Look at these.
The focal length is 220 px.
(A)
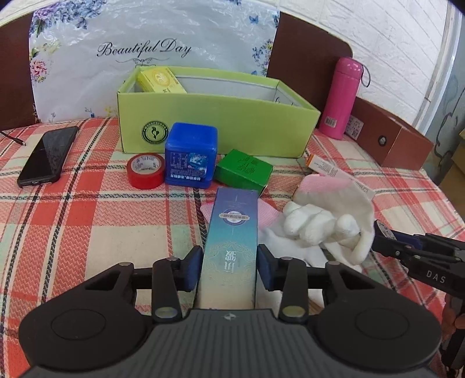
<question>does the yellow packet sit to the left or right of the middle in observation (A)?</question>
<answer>left</answer>
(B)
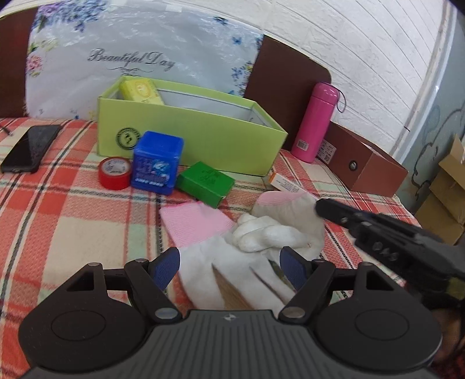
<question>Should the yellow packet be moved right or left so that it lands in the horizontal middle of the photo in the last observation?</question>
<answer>right</answer>
